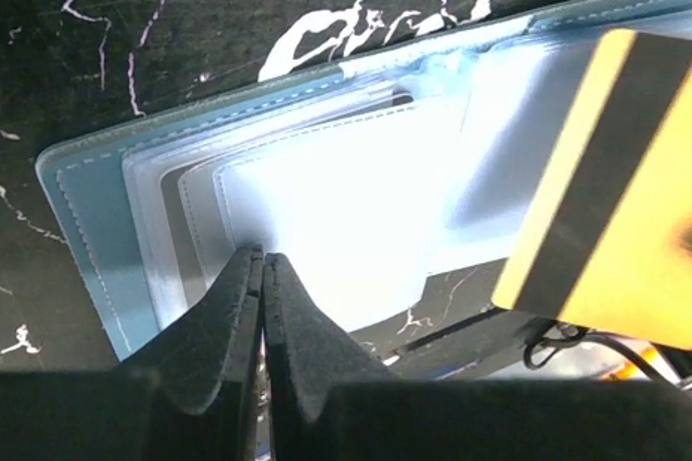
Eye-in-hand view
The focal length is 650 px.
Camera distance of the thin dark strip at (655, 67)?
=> 12.5 cm
